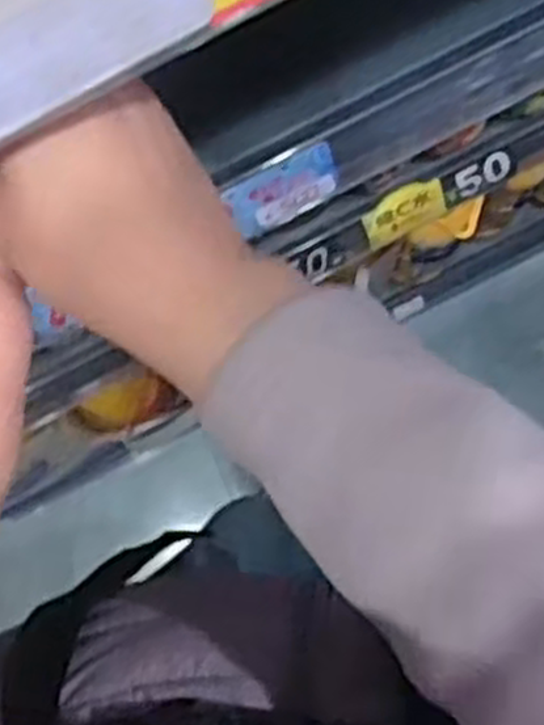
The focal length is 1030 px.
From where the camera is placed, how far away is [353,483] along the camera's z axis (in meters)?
0.286

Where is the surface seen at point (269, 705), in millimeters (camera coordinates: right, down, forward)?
(-1, 123, 374)

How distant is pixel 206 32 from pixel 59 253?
8.2 cm

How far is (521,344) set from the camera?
130.0cm

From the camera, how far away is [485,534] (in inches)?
10.84

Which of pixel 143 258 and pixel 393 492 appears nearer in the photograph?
pixel 393 492

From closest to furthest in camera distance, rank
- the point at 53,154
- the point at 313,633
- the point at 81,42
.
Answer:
the point at 81,42 < the point at 53,154 < the point at 313,633

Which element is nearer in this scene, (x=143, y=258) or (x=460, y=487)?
(x=460, y=487)

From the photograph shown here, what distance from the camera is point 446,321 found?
1.246 m

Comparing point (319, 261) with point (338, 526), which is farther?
point (319, 261)

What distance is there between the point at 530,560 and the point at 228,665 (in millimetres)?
155

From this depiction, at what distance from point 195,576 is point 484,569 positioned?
30.2 cm

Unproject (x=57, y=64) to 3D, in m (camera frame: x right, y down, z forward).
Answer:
(-0.057, -0.078, 0.270)

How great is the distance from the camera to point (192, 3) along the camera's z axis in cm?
27.0

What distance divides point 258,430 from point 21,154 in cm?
11.0

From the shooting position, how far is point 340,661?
38.7 cm

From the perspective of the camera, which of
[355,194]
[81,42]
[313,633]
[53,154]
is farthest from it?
[355,194]

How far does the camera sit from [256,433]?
29.4 cm

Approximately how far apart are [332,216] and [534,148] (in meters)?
0.186

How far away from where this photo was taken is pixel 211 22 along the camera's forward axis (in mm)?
276

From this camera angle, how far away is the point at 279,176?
1.790 feet

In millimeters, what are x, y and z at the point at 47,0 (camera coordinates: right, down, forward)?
(-56, -90, 253)

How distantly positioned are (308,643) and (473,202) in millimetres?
588
